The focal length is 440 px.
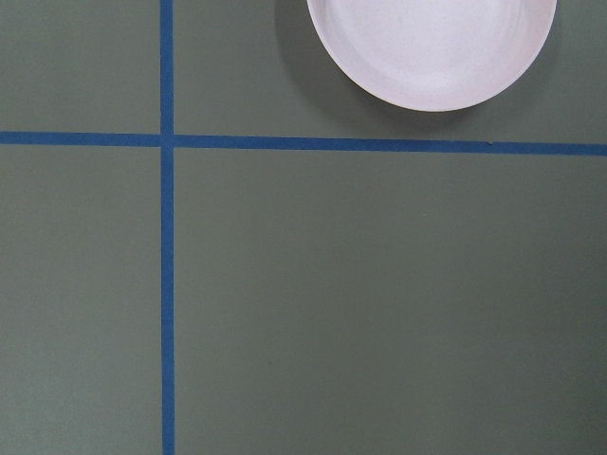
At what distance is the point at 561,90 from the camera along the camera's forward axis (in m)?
0.38

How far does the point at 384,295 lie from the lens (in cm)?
37.4

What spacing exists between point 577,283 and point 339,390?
0.23m

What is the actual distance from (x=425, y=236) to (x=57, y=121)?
1.025 ft

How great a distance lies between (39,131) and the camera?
0.35 meters

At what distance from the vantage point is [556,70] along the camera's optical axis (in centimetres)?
37.4

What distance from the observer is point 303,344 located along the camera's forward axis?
0.37 metres

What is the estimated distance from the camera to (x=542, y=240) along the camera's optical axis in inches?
15.00

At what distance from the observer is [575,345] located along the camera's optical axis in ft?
1.27

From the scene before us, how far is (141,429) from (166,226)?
6.73 inches

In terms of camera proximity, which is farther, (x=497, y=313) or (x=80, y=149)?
(x=497, y=313)

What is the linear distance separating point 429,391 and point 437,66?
0.28 meters

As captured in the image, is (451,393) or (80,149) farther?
(451,393)

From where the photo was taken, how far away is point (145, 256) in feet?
1.17

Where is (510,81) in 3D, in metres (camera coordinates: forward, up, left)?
(0.343, 0.116, -0.162)

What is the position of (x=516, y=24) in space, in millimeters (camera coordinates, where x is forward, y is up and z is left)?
(359, 168, -174)

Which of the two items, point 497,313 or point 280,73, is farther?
point 497,313

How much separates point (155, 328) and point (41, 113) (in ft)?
0.63

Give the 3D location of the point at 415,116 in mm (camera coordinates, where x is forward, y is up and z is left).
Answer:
(368, 95, -94)

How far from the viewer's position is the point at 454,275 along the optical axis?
0.38 metres

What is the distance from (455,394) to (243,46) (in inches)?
13.54
